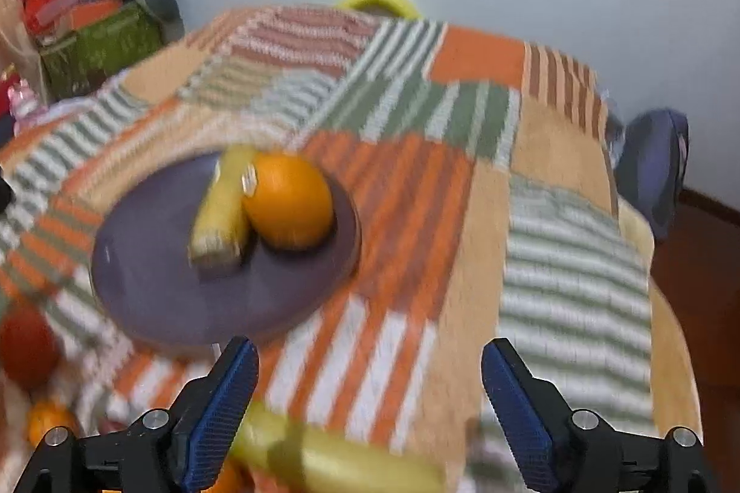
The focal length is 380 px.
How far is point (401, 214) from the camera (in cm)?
27.4
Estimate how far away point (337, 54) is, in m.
0.459
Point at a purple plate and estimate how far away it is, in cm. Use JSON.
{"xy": [168, 305], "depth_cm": 21.3}
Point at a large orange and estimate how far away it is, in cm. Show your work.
Location: (286, 202)
Edge pixels: (283, 248), (294, 154)
Size in the image = √((294 − 283)² + (248 − 154)²) = 95 px
Real size ≈ 5.9 cm
Depth = focal length × real size ÷ size in the image = 380 × 5.9 ÷ 95 = 23.6 cm
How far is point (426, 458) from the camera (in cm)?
16.7
